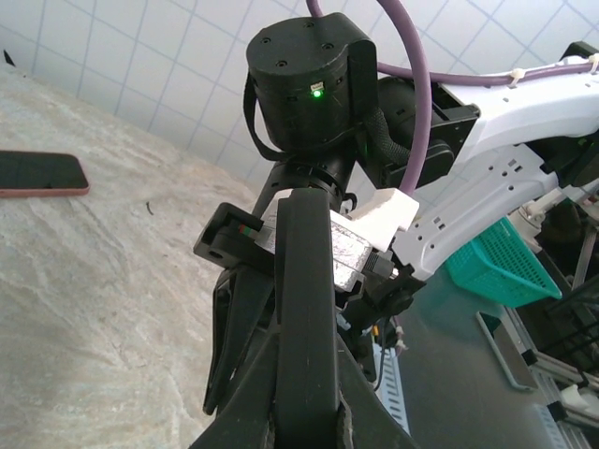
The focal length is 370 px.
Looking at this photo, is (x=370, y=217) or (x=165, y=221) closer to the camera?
(x=370, y=217)

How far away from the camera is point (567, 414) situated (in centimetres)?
68.3

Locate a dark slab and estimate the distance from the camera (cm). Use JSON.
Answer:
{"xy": [305, 299], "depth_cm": 7.5}

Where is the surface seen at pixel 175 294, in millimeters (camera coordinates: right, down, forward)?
(-150, 83, 445)

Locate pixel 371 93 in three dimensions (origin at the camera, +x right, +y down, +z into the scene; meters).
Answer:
(0.045, -0.083, 0.227)

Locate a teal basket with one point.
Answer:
[505, 262]

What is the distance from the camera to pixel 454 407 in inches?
22.01

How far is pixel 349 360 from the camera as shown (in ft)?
0.25

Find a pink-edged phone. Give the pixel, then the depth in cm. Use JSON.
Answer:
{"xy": [42, 173], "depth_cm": 45.3}

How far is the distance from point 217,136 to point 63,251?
0.40 m

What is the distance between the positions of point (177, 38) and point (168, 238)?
35.8 centimetres

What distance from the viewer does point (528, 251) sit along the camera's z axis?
36.54 inches

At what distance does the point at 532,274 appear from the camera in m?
0.90

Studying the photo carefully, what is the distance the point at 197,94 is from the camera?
679 mm

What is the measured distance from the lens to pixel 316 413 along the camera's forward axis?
0.207 feet

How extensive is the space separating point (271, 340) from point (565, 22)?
773 millimetres

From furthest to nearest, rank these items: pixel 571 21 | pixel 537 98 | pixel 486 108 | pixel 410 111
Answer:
pixel 571 21, pixel 537 98, pixel 486 108, pixel 410 111

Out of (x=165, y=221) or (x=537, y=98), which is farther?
(x=165, y=221)

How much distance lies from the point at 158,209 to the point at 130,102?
287 mm

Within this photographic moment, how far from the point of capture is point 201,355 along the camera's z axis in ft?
1.34
